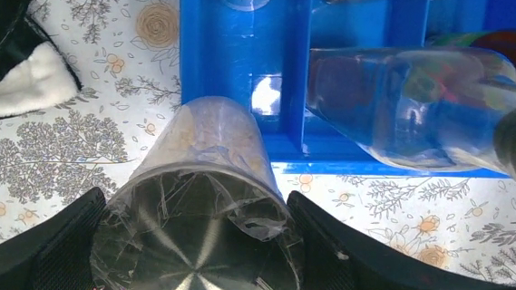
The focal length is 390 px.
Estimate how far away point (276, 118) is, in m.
0.36
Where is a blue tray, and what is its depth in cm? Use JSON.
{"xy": [240, 67], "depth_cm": 34.8}
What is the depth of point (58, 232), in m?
0.10
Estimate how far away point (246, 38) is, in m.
0.34
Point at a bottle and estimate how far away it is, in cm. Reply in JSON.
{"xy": [430, 105], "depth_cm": 14.8}
